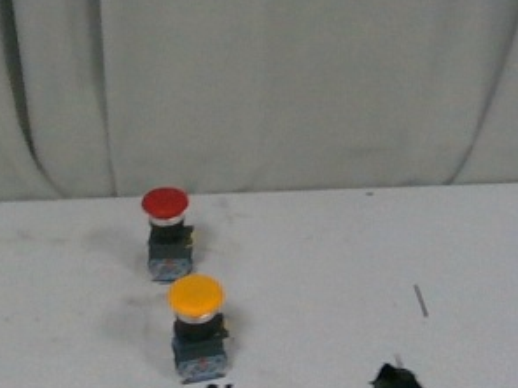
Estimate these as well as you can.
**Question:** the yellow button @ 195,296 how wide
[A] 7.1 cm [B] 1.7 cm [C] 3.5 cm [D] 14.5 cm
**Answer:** C

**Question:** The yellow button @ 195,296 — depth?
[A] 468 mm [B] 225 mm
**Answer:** A

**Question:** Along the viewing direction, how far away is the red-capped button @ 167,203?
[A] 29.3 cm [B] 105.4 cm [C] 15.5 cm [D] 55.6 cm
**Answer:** D

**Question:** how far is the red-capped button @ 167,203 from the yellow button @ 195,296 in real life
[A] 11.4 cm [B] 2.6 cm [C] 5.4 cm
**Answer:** A

